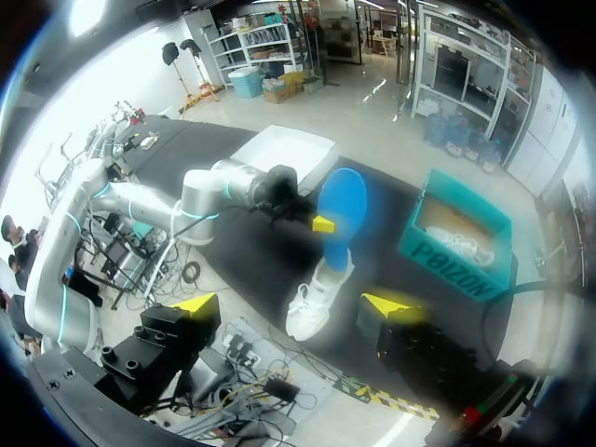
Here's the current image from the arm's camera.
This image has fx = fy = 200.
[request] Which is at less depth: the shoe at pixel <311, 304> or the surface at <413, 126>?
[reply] The shoe at pixel <311, 304>.
